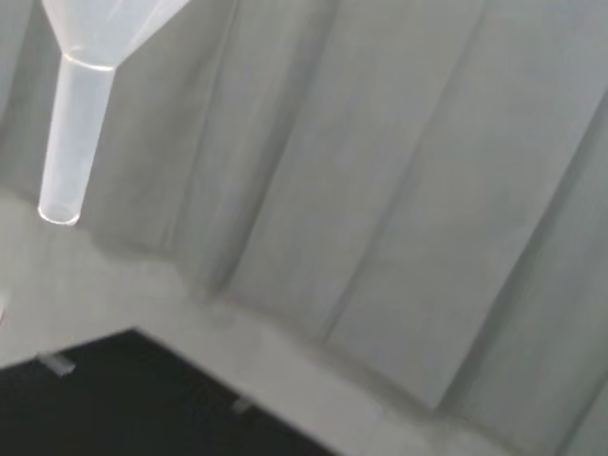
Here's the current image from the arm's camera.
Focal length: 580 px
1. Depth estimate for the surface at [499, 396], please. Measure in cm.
89.1cm
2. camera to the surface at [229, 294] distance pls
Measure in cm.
101.4cm
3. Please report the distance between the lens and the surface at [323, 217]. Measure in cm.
90.5cm
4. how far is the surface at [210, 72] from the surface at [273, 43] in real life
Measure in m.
0.115m
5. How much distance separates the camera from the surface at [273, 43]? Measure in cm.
86.7cm
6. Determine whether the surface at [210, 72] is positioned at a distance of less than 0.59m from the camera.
No
